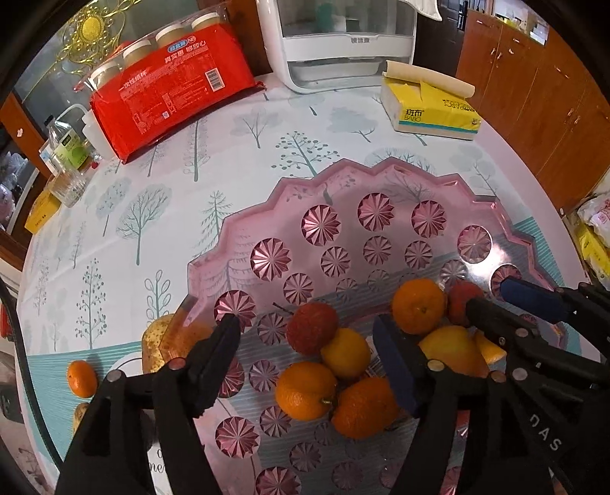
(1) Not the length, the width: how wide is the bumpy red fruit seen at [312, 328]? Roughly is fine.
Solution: About 0.03 meters.
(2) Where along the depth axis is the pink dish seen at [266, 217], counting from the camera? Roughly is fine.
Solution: About 0.15 meters.
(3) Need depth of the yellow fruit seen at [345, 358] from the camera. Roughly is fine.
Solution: About 0.14 meters.
